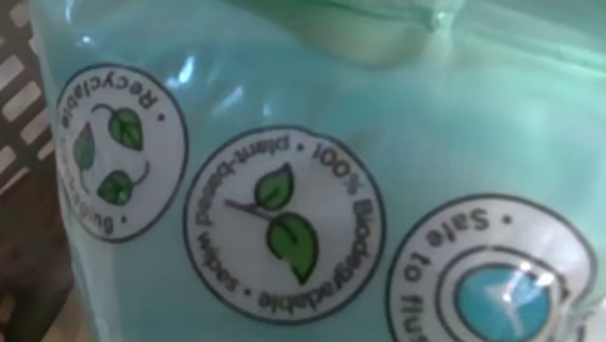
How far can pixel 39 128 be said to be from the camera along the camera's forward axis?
345 millimetres

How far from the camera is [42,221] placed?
0.379 m

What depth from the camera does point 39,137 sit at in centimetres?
34.9

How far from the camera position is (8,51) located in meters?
0.304
